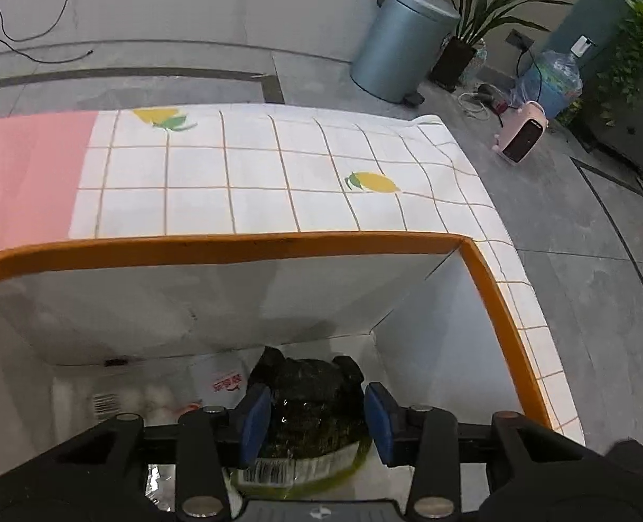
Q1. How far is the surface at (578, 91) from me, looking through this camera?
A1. Looks like 155.3 centimetres.

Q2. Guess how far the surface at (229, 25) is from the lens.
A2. It's about 110.5 centimetres away.

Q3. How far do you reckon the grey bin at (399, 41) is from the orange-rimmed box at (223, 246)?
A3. 122.8 centimetres

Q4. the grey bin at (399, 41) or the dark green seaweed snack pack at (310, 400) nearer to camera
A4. The dark green seaweed snack pack.

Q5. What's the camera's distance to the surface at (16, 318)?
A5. 11.6 centimetres or so.

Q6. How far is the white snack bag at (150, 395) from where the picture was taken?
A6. The camera is 17.4 centimetres from the white snack bag at (150, 395).

